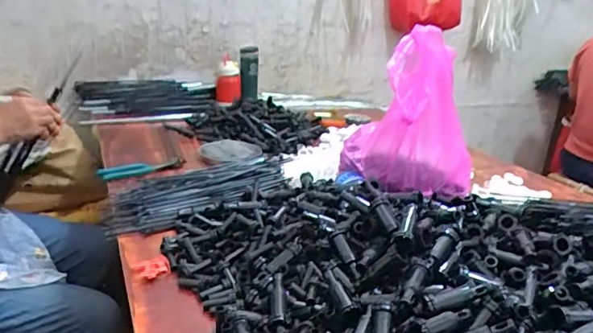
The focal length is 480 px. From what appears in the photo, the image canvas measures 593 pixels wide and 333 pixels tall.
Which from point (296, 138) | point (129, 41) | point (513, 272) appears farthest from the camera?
point (129, 41)

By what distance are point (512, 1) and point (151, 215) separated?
67.05 inches

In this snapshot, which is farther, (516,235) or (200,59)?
(200,59)

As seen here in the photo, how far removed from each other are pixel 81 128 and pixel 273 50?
755 mm

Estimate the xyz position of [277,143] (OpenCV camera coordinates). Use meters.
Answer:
(-0.045, -0.054, 1.139)

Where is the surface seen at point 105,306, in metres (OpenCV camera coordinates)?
(-0.372, 0.273, 0.944)

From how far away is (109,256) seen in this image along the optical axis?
1097 millimetres

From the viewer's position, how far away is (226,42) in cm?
179.9

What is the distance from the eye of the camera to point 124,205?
0.780 metres

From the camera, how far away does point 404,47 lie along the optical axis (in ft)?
2.730

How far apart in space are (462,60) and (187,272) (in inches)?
67.36

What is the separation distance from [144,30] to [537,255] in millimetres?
1319

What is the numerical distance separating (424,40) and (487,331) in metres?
0.513

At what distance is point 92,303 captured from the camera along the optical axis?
0.932 meters

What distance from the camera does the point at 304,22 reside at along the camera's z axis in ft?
5.873

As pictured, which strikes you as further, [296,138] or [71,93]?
[71,93]

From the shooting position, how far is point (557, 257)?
21.77 inches

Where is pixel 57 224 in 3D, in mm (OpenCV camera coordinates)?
(-549, 132, 1109)

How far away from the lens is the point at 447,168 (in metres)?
0.848

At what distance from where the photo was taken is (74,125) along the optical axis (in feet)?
4.489

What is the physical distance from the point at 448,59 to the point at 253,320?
0.572 m

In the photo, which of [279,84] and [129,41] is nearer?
[129,41]

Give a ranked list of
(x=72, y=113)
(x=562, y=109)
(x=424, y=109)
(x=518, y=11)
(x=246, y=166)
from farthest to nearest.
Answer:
(x=562, y=109) > (x=518, y=11) > (x=72, y=113) > (x=246, y=166) > (x=424, y=109)
